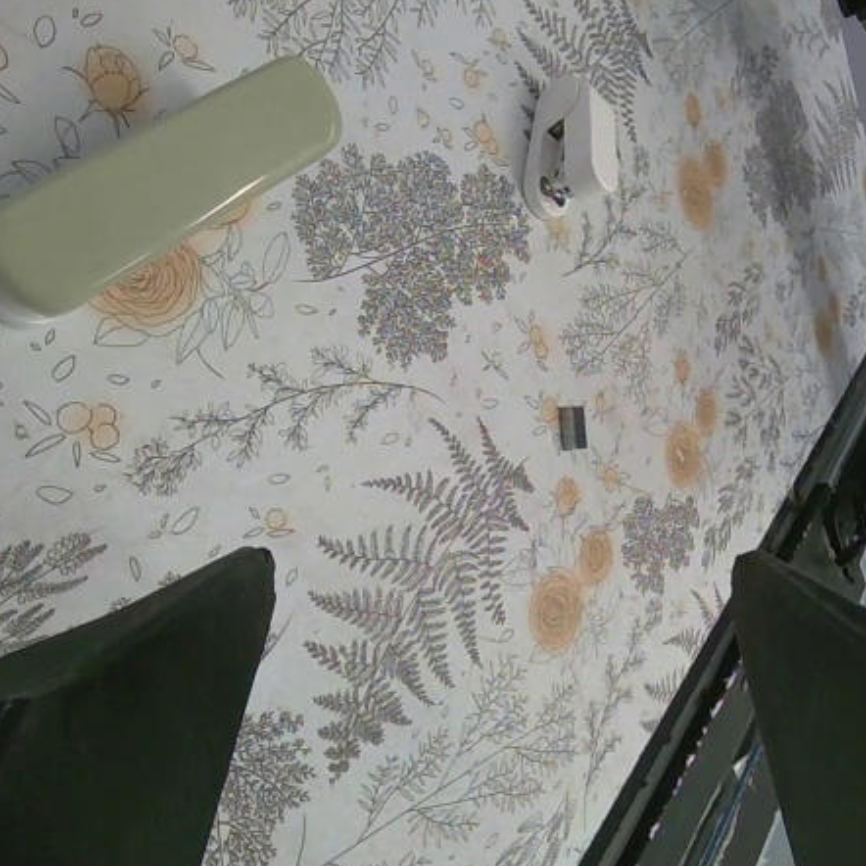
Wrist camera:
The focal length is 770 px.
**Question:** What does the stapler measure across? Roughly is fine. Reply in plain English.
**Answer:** Around 44 mm, I'd say.

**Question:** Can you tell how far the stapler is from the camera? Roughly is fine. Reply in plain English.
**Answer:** The depth is 349 mm.

